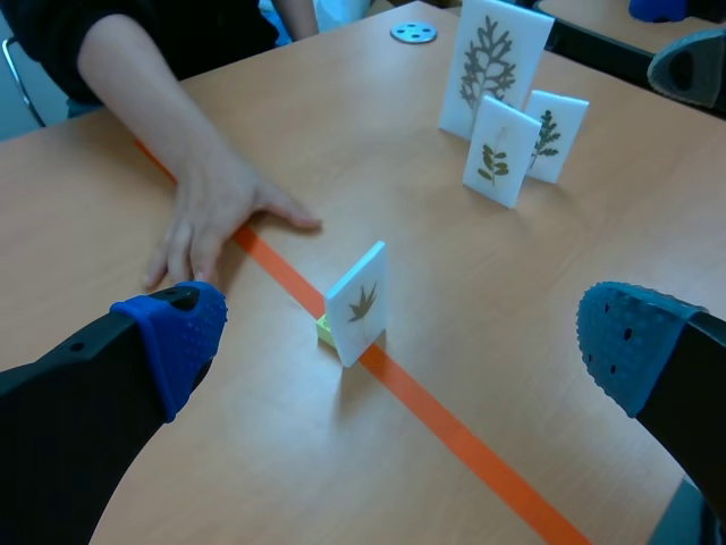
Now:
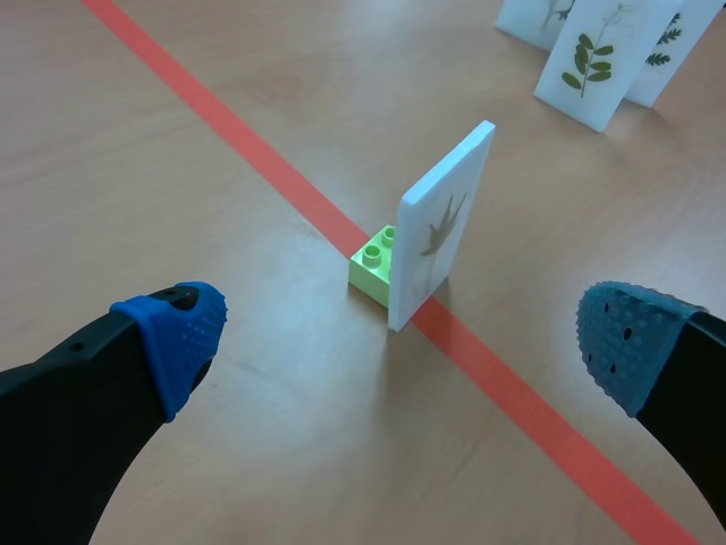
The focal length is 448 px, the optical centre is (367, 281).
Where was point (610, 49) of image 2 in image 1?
[504, 154]
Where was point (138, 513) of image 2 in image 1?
[189, 485]
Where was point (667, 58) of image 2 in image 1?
[556, 151]
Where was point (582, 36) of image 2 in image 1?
[485, 146]
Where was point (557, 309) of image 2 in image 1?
[462, 346]
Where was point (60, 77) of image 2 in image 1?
[124, 206]
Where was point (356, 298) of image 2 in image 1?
[323, 346]
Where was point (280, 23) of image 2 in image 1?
[274, 145]
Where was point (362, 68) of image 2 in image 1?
[333, 176]
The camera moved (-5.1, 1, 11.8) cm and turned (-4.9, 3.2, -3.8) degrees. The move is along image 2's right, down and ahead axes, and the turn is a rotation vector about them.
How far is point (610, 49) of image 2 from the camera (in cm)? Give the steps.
Match in image 1: (504, 154)
Lens distortion: small
Corrected for the turn = (504, 154) rotated by (4.9, -3.2, 3.8) degrees = (490, 123)
Shift in x = 490 - 610 = -120 px
Pixels from centre = 490 - 367 = 123 px
Depth = (focal length · move right - pixels from centre · move ahead) / shift = (448 · (-5.1) - 123 · 11.8) / (-120) = (-2284.8 - 1451.4) / (-120) = -3736.2 / (-120) = 31.1 cm
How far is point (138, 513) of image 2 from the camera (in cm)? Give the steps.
Match in image 1: (189, 485)
Lens distortion: small
Corrected for the turn = (189, 485) rotated by (4.9, -3.2, 3.8) degrees = (154, 432)
Shift in y = 432 - 513 = -81 px
Pixels from centre = 432 - 281 = 151 px
Depth = (focal length · move down - pixels from centre · move ahead) / shift = (448 · 1 - 151 · 11.8) / (-81) = (448 - 1781.8) / (-81) = -1333.8 / (-81) = 16.5 cm
